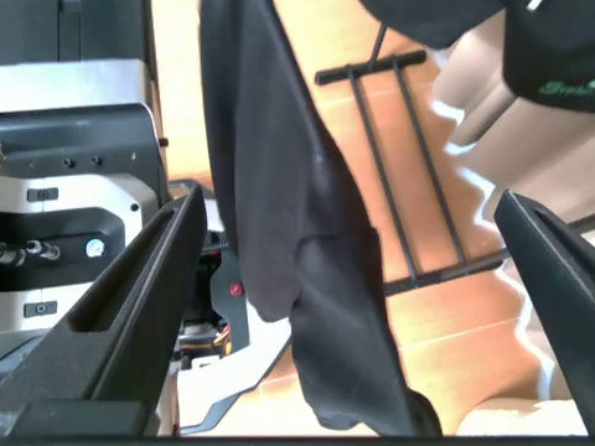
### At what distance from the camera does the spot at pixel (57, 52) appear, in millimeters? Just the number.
398

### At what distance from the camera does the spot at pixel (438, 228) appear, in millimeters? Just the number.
1232

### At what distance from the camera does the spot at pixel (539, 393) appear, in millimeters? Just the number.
1130

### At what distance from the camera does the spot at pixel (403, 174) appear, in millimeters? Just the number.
1275

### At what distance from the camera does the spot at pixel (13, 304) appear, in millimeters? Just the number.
344

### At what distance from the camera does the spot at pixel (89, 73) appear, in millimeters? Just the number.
394

